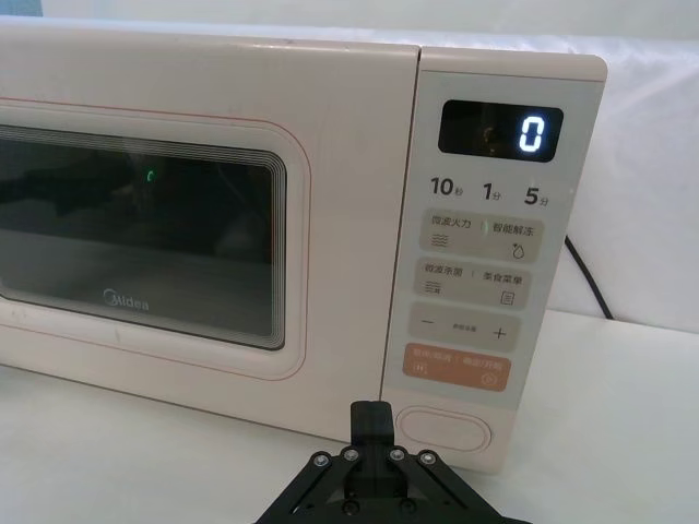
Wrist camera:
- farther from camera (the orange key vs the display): The orange key.
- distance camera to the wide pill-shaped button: 26.3 cm.
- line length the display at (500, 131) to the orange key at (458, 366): 12.9 cm.
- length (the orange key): 5.8 cm.
